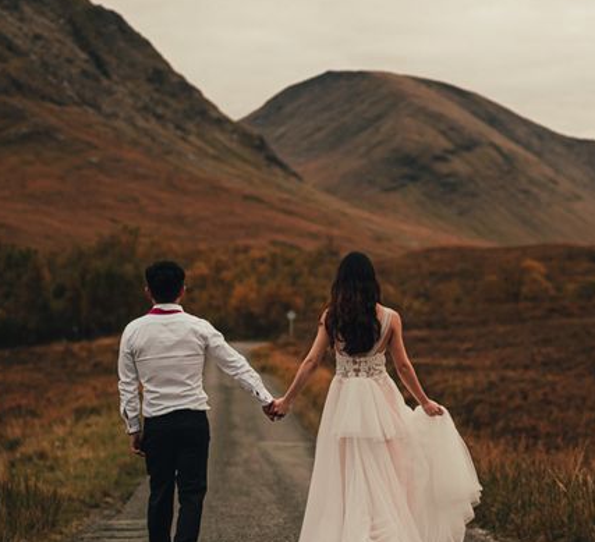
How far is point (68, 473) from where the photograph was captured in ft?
55.9

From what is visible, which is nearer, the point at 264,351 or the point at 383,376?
the point at 383,376

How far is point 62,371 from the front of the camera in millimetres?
63463

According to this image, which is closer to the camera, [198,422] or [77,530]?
[198,422]

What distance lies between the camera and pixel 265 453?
76.3 ft

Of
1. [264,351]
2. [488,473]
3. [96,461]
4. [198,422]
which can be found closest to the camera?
[198,422]

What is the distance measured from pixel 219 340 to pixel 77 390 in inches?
1585

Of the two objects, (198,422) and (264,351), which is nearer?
(198,422)

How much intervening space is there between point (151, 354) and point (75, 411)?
26769 millimetres

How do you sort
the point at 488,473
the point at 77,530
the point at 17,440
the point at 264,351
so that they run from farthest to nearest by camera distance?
the point at 264,351 > the point at 17,440 > the point at 488,473 > the point at 77,530

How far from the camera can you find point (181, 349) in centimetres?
851

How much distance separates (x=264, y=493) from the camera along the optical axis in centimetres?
1636

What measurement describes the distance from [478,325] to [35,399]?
41122 mm

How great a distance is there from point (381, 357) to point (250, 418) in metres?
25.5

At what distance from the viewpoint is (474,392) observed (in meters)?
34.9

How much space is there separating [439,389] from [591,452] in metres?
17.2

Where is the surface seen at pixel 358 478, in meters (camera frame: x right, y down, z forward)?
(0.57, 1.95, 8.88)

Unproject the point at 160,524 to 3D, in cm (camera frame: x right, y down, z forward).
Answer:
(-127, 235, 874)

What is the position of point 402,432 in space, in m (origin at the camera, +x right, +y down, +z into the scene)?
(1.00, 1.55, 9.06)

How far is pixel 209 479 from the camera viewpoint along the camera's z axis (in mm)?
18771

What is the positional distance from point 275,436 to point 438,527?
61.6ft

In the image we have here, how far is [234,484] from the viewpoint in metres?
17.9

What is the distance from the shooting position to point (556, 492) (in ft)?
41.6
